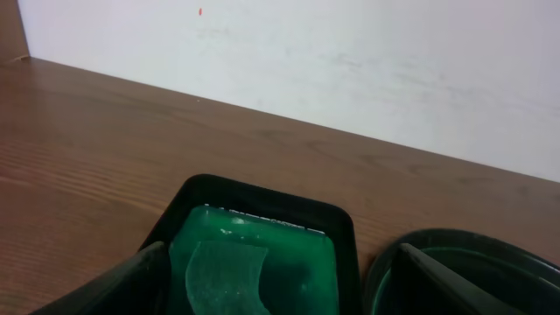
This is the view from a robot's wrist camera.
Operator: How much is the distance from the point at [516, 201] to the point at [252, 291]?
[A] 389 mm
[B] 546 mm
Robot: B
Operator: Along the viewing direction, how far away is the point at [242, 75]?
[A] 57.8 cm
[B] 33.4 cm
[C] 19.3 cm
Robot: A
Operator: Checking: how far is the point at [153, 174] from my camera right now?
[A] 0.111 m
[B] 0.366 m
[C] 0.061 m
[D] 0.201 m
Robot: B
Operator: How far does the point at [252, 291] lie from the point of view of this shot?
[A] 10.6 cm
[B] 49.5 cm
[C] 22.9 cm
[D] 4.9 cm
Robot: C
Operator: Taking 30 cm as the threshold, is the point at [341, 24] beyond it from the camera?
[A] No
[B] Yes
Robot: B
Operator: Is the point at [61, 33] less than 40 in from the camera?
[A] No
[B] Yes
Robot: B
